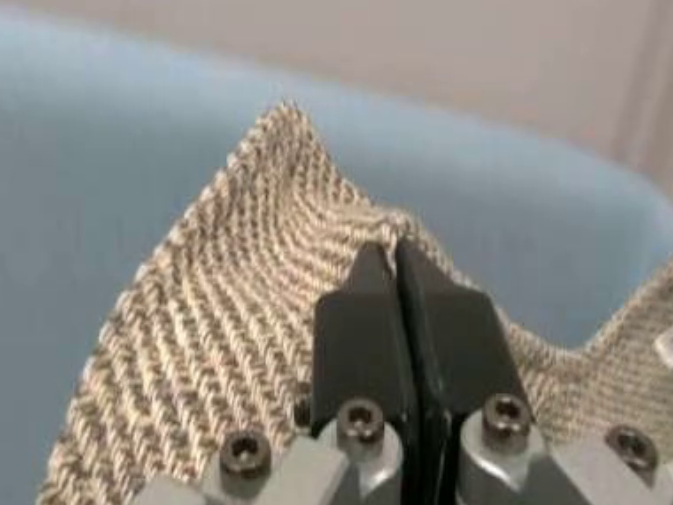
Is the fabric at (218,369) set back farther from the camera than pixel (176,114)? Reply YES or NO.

NO.

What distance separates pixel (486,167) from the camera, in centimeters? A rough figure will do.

I'd estimate 59 centimeters.

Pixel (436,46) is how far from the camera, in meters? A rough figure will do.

I'd estimate 0.66 meters.

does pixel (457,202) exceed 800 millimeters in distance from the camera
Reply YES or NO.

NO.

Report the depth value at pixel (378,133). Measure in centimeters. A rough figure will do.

Roughly 53 centimeters.

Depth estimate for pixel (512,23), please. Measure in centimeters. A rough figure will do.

I'd estimate 70 centimeters.

